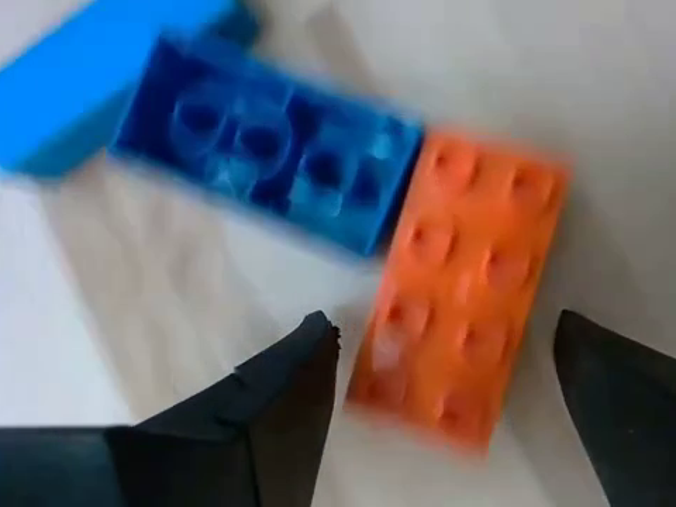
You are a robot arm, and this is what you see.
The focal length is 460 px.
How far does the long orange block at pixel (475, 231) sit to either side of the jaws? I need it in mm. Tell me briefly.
5 millimetres right.

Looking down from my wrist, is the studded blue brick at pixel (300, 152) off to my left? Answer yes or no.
Yes.

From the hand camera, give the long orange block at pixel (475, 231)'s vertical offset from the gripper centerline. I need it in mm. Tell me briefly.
Jog 29 millimetres up.

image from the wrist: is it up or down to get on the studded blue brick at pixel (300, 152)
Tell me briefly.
It has to go up to point at the studded blue brick at pixel (300, 152).

